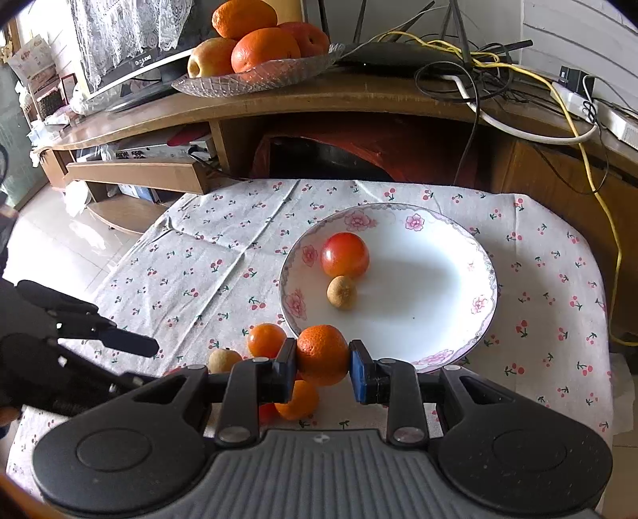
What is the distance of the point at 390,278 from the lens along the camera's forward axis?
0.877 feet

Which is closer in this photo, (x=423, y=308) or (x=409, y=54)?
(x=423, y=308)

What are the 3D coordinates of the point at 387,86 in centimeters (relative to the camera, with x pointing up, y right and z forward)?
(22.4, 7.8, 29.0)

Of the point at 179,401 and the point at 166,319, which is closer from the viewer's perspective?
the point at 179,401

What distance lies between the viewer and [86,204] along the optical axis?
0.803 m

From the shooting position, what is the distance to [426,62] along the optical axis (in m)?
0.311

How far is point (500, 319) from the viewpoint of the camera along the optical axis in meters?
0.228

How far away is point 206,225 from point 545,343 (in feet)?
1.330

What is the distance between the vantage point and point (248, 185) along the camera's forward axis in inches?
16.28

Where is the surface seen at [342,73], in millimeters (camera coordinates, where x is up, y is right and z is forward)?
(289, 29, 349)

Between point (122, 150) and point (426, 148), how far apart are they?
61.6cm

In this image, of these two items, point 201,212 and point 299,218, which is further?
point 201,212

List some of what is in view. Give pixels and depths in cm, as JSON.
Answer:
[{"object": "cherry-print cloth", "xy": [207, 275], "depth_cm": 31.0}, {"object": "wooden desk", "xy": [278, 100], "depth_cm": 30.0}, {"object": "small brown fruit", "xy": [341, 292], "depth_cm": 23.9}, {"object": "white flowered plate", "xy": [450, 327], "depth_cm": 22.1}, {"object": "red tomato", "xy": [344, 254], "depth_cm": 24.9}]

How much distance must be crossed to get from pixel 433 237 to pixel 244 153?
32.9cm

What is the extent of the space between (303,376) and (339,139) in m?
0.355

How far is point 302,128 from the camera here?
16.60 inches

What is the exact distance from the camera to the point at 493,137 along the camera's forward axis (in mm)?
386

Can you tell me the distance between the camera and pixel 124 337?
19.9 cm
